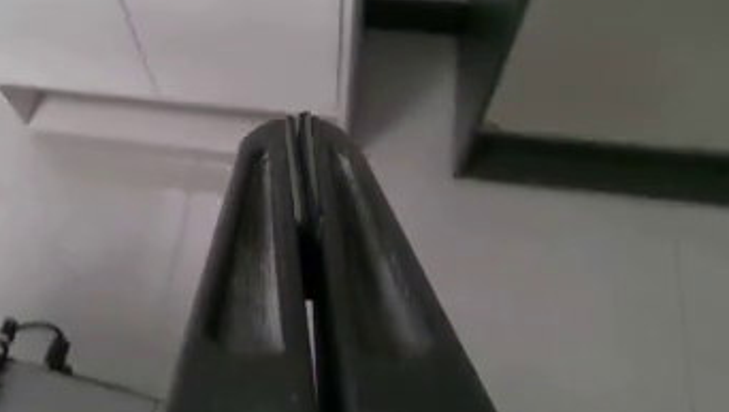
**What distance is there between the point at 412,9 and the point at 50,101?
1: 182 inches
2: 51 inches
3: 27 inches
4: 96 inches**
3

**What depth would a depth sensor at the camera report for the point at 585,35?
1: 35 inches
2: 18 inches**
1

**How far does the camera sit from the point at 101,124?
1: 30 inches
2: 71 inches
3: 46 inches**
3

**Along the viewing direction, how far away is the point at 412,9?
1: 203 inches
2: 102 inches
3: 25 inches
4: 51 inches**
4

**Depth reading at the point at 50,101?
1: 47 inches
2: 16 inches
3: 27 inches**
1

